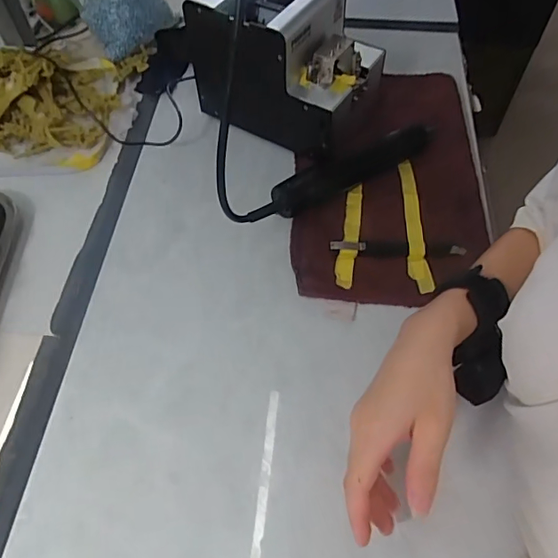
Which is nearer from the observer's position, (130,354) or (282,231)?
(130,354)

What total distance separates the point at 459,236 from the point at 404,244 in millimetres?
60

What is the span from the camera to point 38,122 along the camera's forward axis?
0.581m

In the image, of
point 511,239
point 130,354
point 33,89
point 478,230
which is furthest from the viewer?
point 33,89

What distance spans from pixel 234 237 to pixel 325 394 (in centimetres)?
19.7

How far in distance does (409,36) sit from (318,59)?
26.8 cm

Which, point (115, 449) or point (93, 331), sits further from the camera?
point (93, 331)

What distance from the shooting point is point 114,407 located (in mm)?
428

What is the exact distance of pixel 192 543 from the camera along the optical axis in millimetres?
383

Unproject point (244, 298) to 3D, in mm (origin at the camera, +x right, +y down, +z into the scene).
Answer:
(-34, 19, 490)

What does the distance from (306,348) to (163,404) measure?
13.8 cm

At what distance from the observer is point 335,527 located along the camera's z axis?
1.238 feet

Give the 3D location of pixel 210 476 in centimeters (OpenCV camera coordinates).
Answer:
(-5.7, 16.4, 41.1)

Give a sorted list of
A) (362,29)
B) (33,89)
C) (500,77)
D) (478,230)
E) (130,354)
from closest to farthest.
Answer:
(130,354)
(478,230)
(33,89)
(362,29)
(500,77)

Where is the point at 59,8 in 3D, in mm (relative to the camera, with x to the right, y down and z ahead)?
(-319, -393, 720)

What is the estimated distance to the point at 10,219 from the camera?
517mm

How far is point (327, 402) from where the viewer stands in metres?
0.437

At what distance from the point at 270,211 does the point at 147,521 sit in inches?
11.53

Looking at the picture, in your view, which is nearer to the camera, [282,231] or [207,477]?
[207,477]

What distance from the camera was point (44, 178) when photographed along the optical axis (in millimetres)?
567

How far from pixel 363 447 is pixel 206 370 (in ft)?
0.588

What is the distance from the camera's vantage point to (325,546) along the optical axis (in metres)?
0.371

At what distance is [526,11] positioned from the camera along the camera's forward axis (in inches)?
52.89
